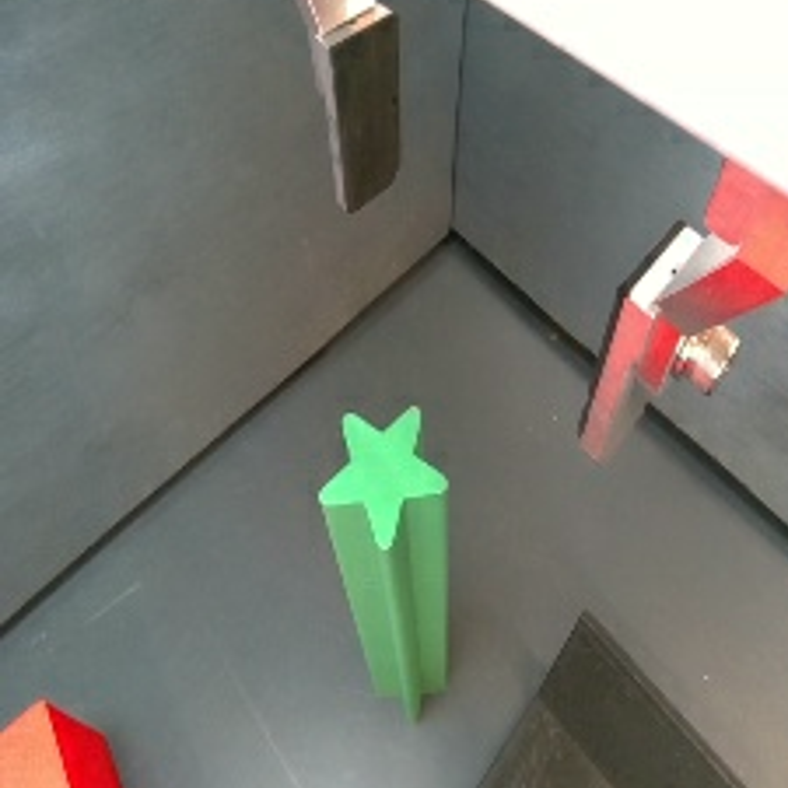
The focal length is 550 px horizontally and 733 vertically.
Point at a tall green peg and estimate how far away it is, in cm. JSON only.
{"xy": [386, 513], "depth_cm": 14.7}
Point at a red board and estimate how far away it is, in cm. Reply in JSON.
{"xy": [61, 782], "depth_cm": 20.8}
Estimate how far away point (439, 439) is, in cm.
33.7
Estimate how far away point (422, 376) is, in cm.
35.9
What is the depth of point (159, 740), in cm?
26.1
